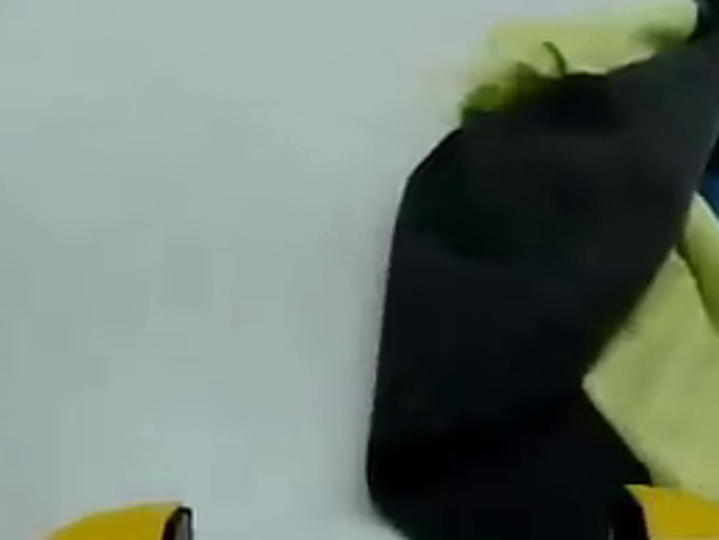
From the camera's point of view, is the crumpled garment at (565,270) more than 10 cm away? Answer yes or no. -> Yes
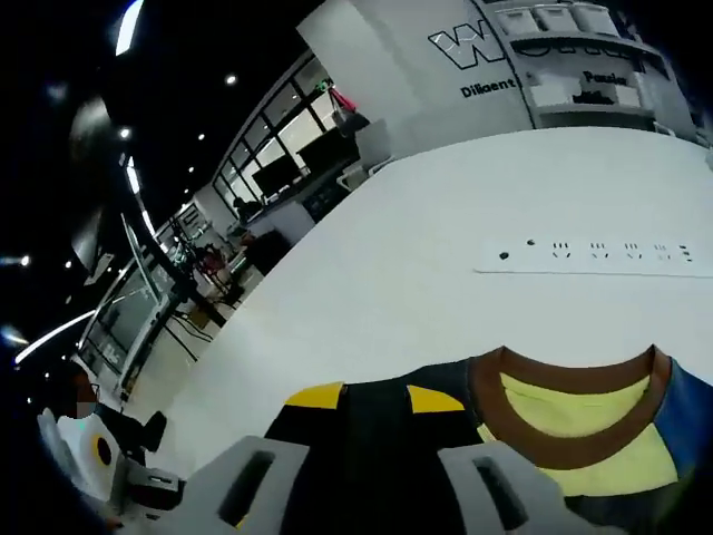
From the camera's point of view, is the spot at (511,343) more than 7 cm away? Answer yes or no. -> Yes
